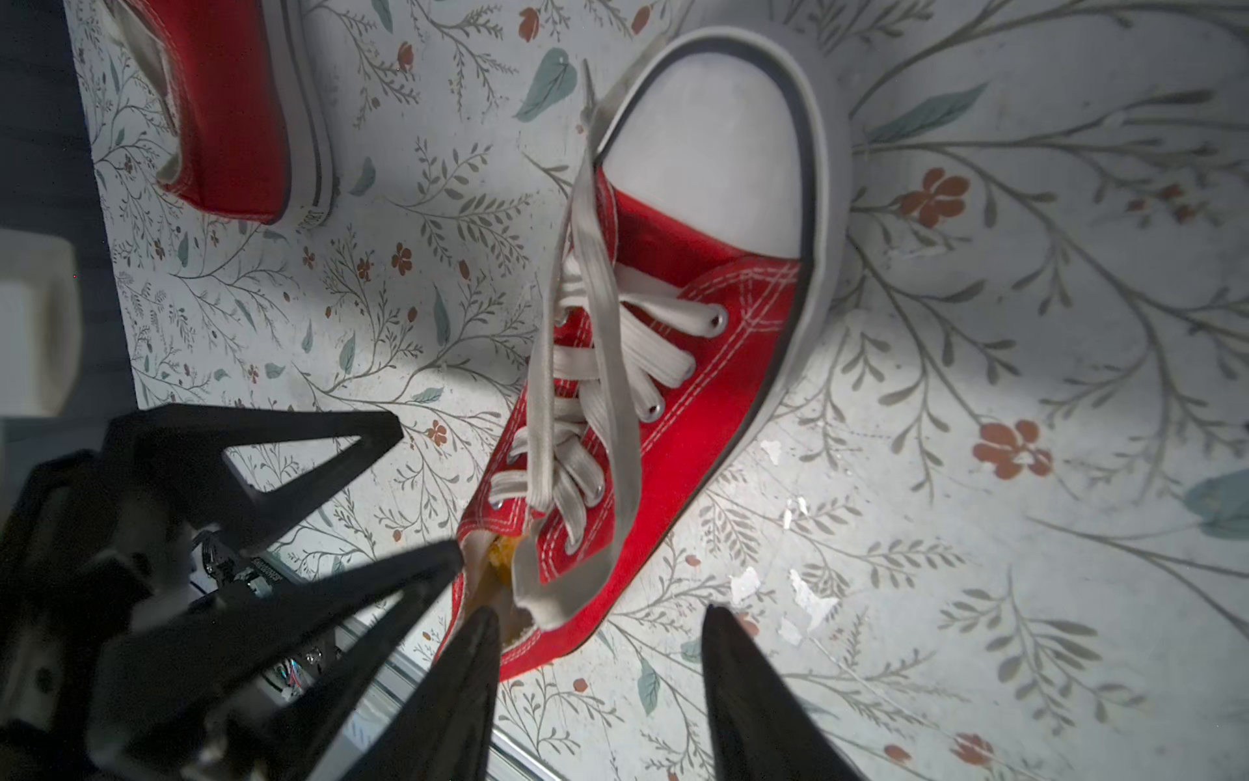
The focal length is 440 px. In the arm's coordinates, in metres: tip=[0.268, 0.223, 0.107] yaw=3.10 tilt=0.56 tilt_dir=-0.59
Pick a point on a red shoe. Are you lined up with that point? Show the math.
Red shoe: at (218, 55)
Spot straight below the gripper: (720, 476)
Error right in the image ≈ -0.242 m
Error up in the image ≈ 0.174 m
Image right, in the arm's axes = (cos(yaw), sin(yaw)) = (cos(3.10), sin(3.10)) = (-0.999, 0.042)
Image up, in the arm's axes = (-sin(yaw), cos(yaw)) = (-0.042, -0.999)
Move = error right × image right + error up × image up = -0.242 × (-0.999, 0.042) + 0.174 × (-0.042, -0.999) = (0.234, -0.184) m
Goal = tip + move = (0.268, 0.223) + (0.234, -0.184) = (0.502, 0.039) m
Length of the move = √(0.234² + (-0.184)²) = 0.298 m
Lined up (within 0.02 m)? 0.298 ≥ 0.02, so no
